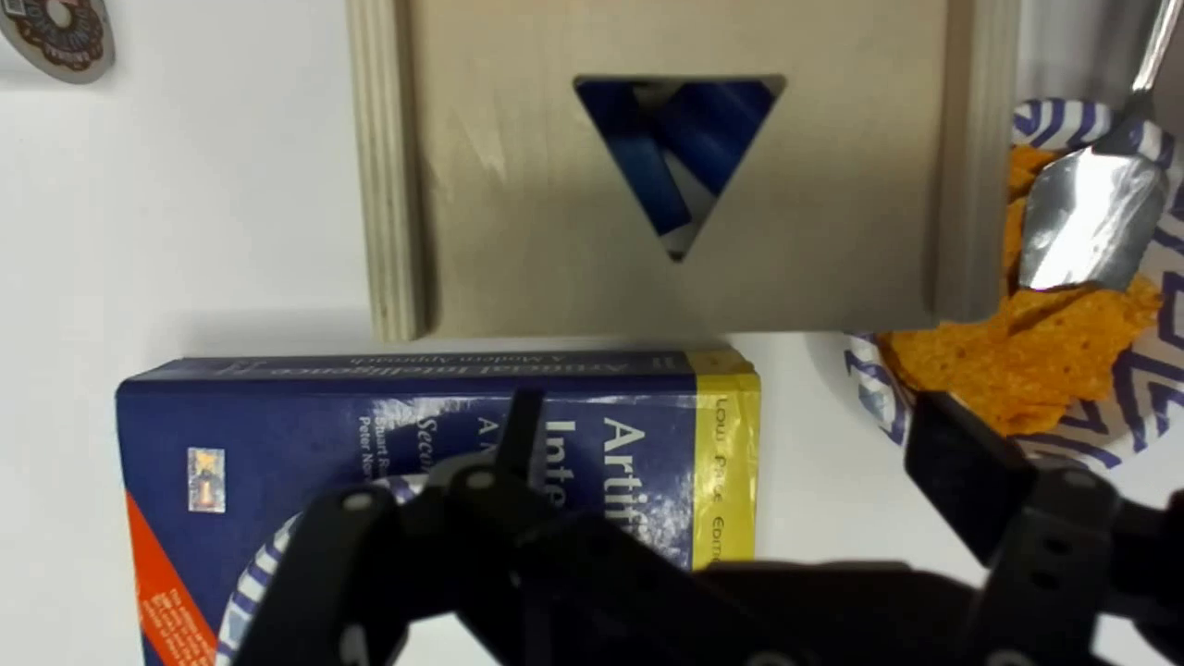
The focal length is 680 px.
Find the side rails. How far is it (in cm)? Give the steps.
Position in the image: (389, 166)
Edges: (358, 172), (419, 167)
Span in pixels = sqrt((419 - 358)**2 + (172 - 167)**2) = 61 px
True span ~ 1.3 cm
Distance = focal length * true span / span in pixels = 680 * 1.3 / 61 = 14.5 cm
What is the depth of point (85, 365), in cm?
29.2
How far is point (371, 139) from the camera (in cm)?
14.7
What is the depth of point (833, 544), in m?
0.306
